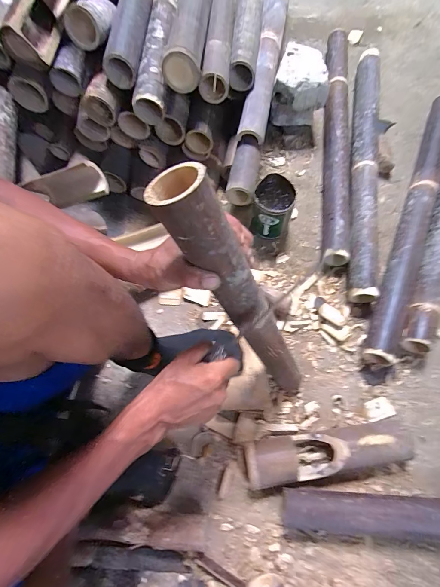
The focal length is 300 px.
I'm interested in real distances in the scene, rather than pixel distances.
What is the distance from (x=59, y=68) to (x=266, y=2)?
625 mm

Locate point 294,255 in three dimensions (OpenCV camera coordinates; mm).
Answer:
(190, -91, 739)

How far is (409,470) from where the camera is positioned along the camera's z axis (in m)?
0.528

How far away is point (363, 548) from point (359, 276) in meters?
0.519

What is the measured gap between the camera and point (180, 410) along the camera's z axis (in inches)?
13.47

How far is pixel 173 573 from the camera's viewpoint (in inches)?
19.60

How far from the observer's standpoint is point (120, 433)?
0.323 metres

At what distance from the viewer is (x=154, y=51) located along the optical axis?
633 millimetres

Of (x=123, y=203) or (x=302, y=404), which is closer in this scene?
(x=302, y=404)

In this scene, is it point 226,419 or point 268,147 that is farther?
point 268,147

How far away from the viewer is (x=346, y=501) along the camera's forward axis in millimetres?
474

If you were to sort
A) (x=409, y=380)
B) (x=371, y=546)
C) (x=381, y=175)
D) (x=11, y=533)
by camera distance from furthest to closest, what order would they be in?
(x=381, y=175), (x=409, y=380), (x=371, y=546), (x=11, y=533)

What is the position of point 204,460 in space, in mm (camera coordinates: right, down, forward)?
(-28, 336, 574)

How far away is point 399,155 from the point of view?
0.832 metres

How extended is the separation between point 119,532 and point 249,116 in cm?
88.6

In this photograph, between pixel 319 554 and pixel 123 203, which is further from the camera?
pixel 123 203

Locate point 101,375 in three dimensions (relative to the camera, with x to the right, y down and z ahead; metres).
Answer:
(-0.254, 0.182, 0.654)

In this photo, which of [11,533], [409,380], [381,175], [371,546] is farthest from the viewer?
[381,175]

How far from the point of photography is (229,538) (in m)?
0.515

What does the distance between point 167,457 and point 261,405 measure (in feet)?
0.655

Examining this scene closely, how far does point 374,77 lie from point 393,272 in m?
0.590

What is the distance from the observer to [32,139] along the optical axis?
33.16 inches

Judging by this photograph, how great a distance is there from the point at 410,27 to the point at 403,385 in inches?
49.05
